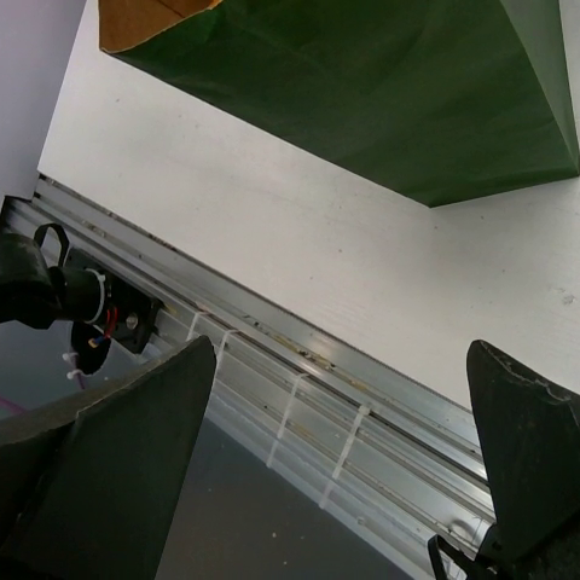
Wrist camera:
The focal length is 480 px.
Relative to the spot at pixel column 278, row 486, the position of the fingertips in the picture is higher.
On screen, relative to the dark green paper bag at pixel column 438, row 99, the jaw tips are lower.
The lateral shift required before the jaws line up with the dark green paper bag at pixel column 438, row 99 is 39 mm to the right.
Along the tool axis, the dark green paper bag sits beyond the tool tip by 109 mm.
